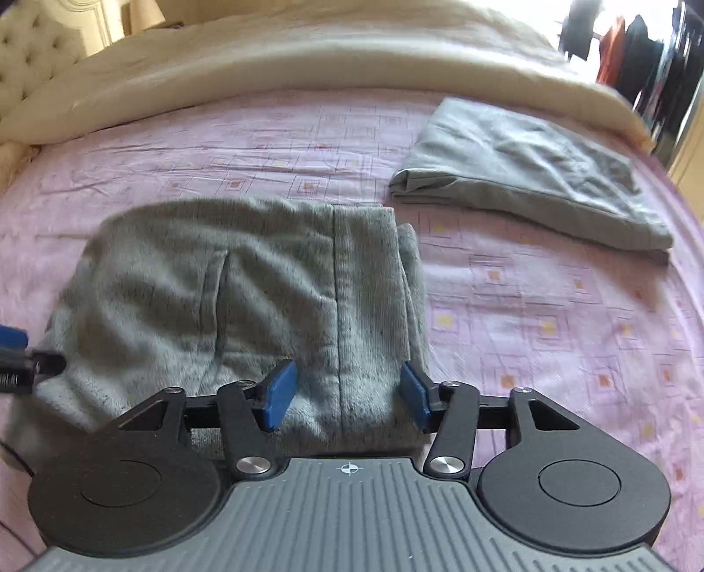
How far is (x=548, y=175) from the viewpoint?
0.894ft

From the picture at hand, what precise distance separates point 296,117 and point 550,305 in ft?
1.344

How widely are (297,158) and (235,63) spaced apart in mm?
343

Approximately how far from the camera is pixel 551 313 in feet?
0.695

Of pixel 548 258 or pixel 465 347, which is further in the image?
pixel 548 258

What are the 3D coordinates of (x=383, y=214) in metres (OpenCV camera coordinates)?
(0.019, -0.043, 0.169)

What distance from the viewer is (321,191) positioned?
0.308 meters

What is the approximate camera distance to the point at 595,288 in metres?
0.220

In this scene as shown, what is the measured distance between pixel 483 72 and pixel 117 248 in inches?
22.92

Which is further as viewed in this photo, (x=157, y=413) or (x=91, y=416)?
(x=91, y=416)

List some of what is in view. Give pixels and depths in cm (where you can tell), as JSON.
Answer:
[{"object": "tufted headboard", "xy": [35, 57]}, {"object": "cream duvet", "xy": [308, 61], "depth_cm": 46.1}, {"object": "pink patterned bed sheet", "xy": [550, 334], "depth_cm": 20.3}]

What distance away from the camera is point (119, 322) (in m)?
0.149

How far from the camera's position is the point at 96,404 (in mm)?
125

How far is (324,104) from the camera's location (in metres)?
0.449

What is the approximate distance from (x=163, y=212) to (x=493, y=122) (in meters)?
0.383

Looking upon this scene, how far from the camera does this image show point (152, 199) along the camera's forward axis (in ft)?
1.060

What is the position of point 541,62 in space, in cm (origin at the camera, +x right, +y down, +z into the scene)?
(43.2, -51.9, 49.4)

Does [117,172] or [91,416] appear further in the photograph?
[117,172]
